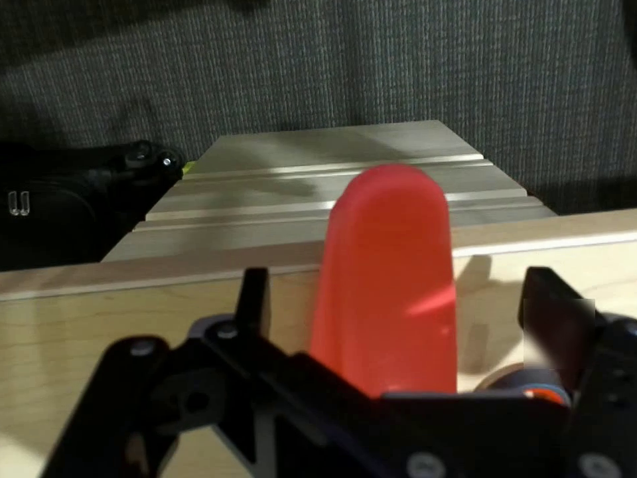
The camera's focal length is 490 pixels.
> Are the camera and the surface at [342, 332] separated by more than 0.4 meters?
No
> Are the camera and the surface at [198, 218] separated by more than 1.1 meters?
No
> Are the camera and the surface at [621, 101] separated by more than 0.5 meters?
Yes
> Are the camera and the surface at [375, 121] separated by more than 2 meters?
No
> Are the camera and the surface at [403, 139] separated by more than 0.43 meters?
Yes
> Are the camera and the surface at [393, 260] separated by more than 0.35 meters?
No
